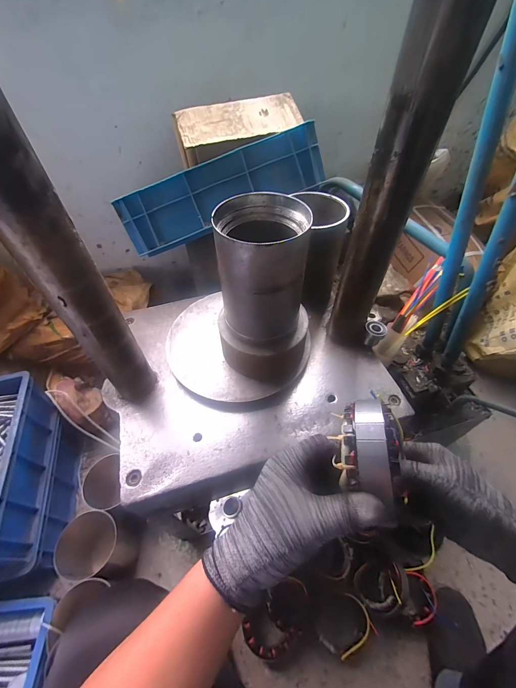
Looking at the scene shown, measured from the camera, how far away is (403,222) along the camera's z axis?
37.9 cm

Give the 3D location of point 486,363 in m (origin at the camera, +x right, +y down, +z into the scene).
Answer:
(0.815, 0.072, 1.048)

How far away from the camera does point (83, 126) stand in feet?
2.232

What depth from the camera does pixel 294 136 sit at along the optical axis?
0.567 m

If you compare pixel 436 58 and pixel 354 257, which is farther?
pixel 354 257

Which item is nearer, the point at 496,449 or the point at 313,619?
the point at 313,619

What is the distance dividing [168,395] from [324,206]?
44.6 centimetres

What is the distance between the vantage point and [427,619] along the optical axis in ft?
2.013

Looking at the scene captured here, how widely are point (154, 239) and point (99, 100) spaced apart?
0.367m

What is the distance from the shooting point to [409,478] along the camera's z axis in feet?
0.970

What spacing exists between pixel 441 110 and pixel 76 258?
39.7cm

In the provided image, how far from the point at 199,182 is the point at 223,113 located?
0.145 m

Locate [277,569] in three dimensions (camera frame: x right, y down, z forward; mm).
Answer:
(15, 178, 230)

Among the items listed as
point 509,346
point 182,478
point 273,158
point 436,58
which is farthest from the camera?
point 509,346

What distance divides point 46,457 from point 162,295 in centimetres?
59.2

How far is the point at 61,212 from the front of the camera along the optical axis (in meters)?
0.272

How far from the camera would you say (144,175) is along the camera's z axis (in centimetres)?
78.9

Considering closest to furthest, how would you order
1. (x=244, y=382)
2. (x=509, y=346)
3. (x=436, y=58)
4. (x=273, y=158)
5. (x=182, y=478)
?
1. (x=436, y=58)
2. (x=182, y=478)
3. (x=244, y=382)
4. (x=273, y=158)
5. (x=509, y=346)

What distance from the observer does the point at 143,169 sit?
0.780 metres

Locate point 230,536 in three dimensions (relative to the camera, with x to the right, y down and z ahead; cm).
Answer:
(-2.4, 16.8, 25.3)

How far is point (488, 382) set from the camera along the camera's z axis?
1.057 meters

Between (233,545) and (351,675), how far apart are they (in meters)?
0.658
